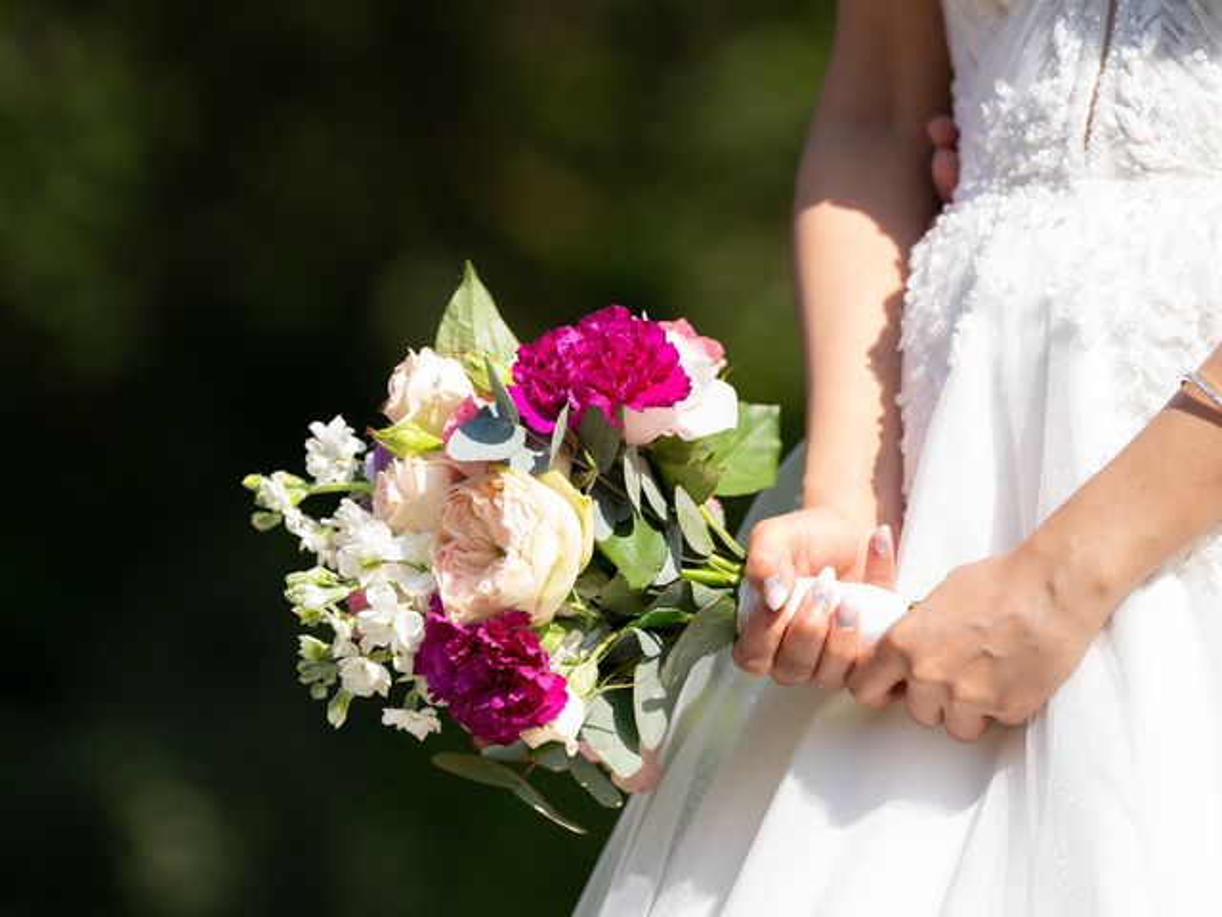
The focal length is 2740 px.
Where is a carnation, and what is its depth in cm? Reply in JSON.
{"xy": [598, 369], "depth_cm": 110.3}
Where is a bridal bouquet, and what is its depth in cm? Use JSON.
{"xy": [526, 539], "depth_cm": 107.5}
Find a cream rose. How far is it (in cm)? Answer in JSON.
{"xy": [512, 545], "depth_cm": 107.4}
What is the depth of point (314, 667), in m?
1.14
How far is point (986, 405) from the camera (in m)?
1.14
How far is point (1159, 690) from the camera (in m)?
1.04
